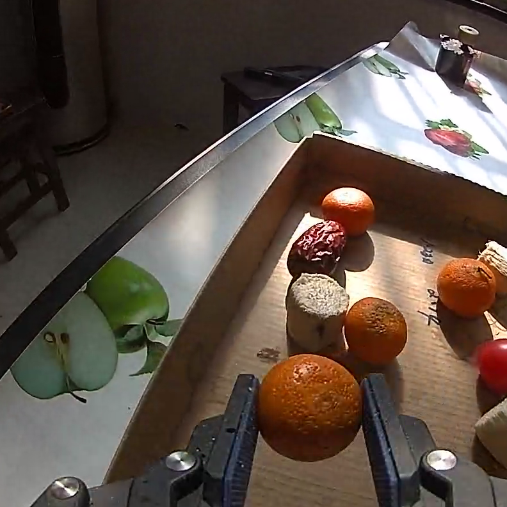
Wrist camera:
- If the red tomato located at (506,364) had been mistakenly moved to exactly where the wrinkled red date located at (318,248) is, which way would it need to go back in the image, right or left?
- Right
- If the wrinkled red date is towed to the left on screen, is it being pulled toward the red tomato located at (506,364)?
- No
